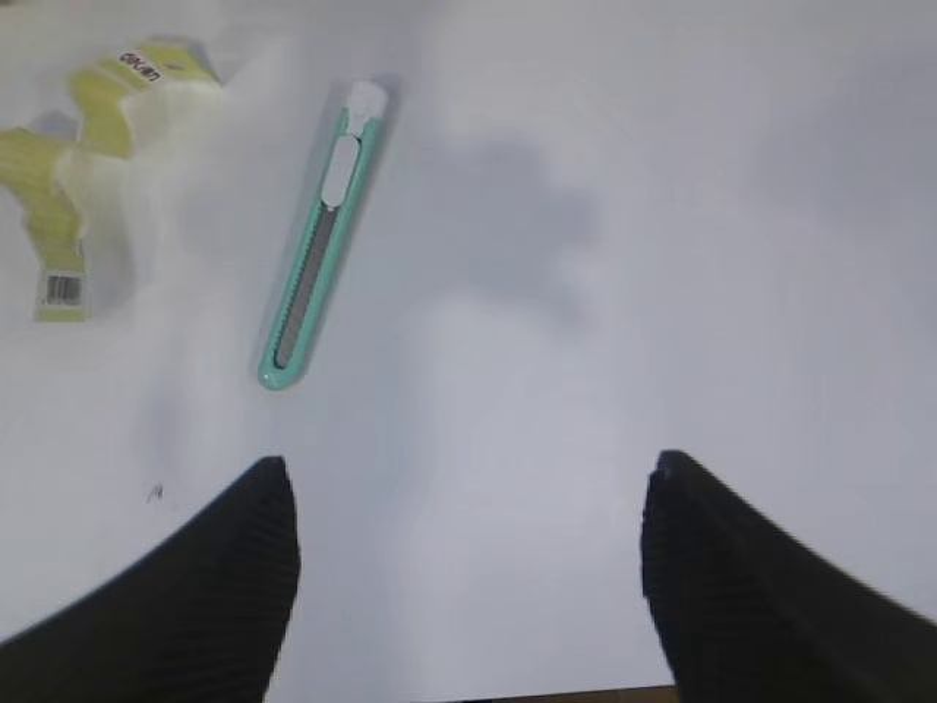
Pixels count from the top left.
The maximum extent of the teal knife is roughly 13 cm.
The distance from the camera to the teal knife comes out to 28 cm.
